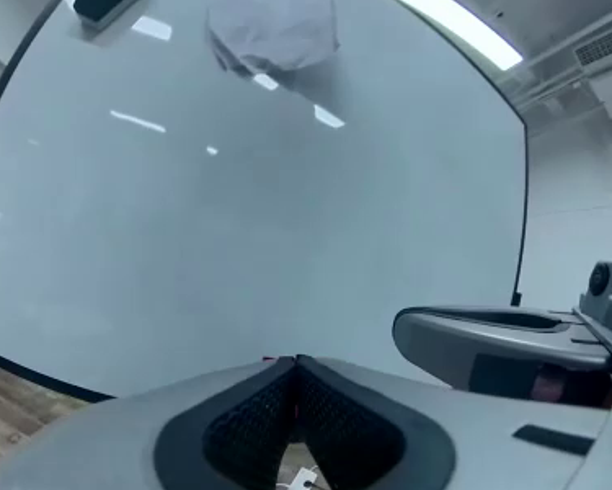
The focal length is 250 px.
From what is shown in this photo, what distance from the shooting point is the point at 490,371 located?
0.284 ft

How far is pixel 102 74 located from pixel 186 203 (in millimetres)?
214

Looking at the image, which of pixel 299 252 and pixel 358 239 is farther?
pixel 358 239

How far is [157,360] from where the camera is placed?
274mm

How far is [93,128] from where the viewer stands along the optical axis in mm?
224

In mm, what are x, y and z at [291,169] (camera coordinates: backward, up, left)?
(-328, 104, 19)

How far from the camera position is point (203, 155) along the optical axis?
28.2 centimetres

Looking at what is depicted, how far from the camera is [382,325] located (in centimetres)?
41.0

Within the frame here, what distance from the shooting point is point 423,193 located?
1.407ft

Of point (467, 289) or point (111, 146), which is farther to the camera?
point (467, 289)

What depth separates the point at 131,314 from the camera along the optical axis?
259mm

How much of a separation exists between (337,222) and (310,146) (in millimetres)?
118

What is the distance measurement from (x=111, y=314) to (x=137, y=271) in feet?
0.22

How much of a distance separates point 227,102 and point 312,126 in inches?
4.90

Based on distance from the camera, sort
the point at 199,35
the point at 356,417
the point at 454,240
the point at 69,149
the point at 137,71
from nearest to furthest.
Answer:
the point at 356,417 → the point at 69,149 → the point at 137,71 → the point at 199,35 → the point at 454,240

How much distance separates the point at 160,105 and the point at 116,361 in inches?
13.27

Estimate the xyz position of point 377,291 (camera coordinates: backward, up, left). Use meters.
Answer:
(-0.399, -0.077, -0.118)

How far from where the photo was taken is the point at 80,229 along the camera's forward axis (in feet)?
0.75

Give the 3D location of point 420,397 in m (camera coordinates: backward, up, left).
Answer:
(-0.068, -0.048, -0.036)

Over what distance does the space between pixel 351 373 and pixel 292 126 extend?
320 mm

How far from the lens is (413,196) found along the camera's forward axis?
0.42m

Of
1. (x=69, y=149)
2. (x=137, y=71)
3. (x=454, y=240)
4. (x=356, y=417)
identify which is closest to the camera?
(x=356, y=417)

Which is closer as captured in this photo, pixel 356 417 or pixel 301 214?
pixel 356 417
